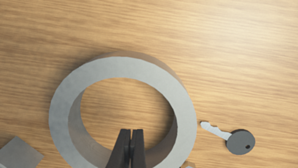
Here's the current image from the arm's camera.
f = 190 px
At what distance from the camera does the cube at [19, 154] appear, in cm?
15.5 centimetres

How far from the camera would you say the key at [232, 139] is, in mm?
158 millimetres

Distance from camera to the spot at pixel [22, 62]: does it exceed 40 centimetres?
no

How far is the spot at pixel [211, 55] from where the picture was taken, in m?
0.140 metres

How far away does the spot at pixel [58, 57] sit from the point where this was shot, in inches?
5.6 inches

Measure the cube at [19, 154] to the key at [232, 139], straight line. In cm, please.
17.2 centimetres

